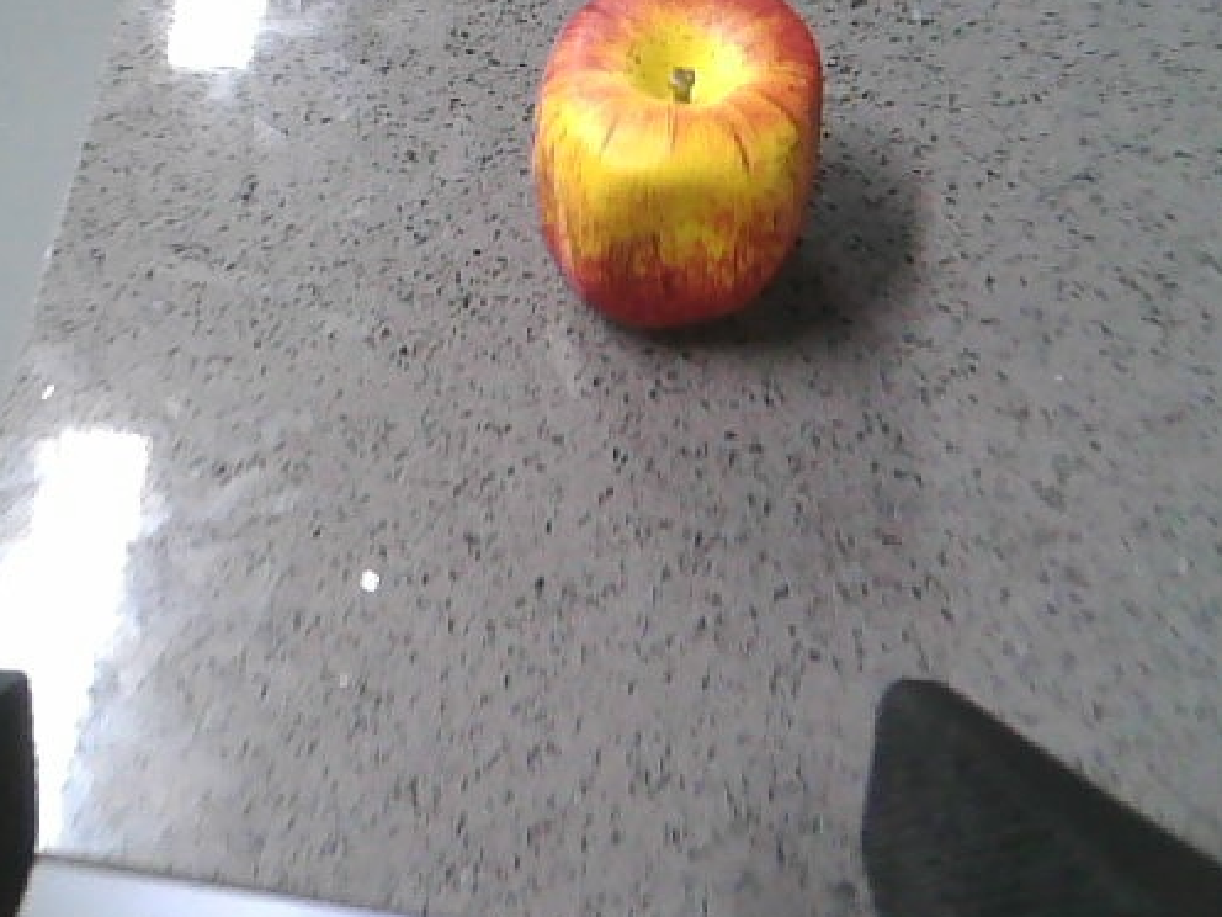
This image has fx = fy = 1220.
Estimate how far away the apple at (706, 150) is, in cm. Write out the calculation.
Physical size: about 6.1 cm
Edges: (536, 140), (814, 157)
Size in pixels = sqrt((814 - 536)^2 + (157 - 140)^2) = 279 px
Distance from the camera = focal length * physical size / size in pixels = 1220 * 6.1 / 279 = 26.7 cm
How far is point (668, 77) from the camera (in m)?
0.265
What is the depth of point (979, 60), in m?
0.340
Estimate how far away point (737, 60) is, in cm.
26.1
